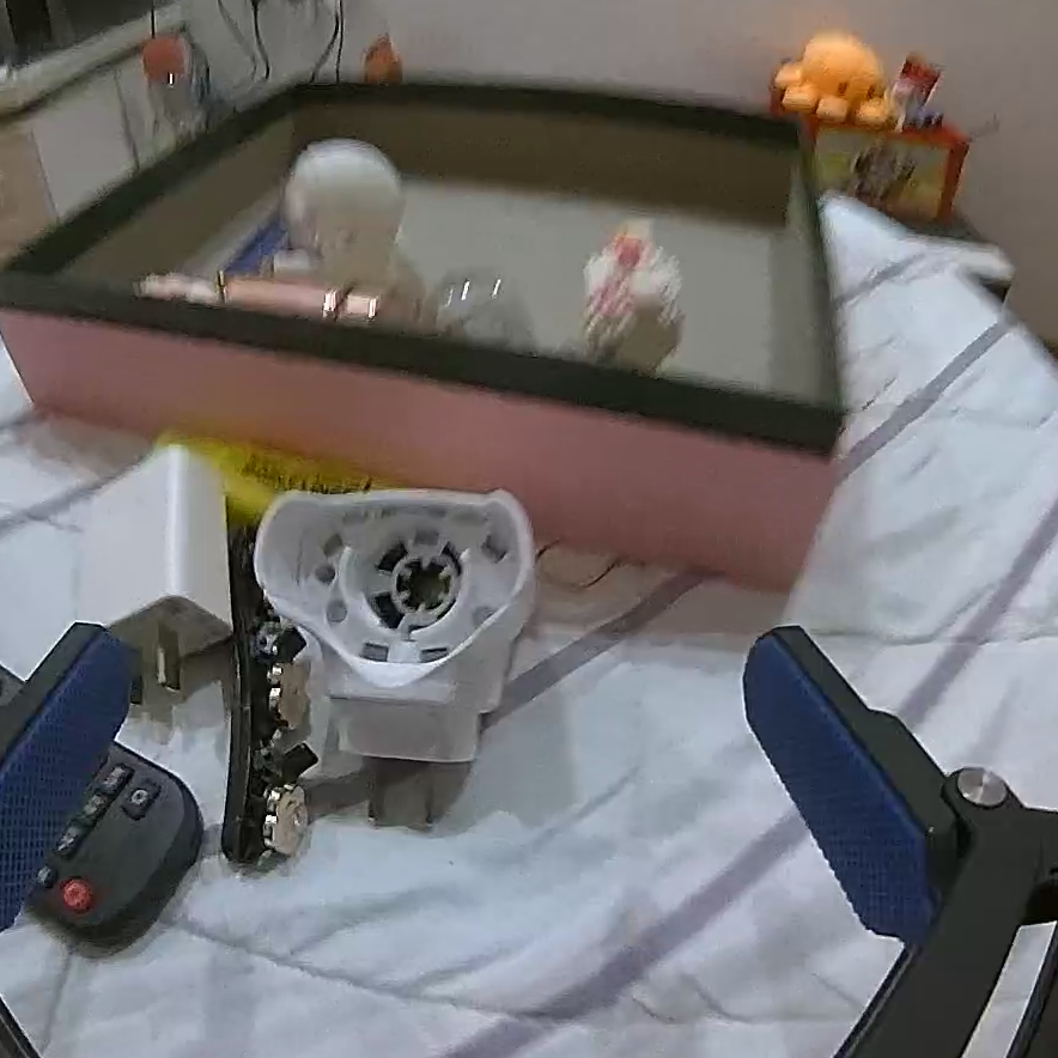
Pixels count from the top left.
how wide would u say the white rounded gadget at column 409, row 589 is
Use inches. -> Roughly 1.8 in.
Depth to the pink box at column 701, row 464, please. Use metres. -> Roughly 0.163 m.
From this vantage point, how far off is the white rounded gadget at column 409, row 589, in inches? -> Roughly 5.9 in.
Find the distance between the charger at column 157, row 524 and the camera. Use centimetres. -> Roughly 17.3 cm.
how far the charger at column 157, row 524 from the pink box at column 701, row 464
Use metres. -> Roughly 0.131 m.
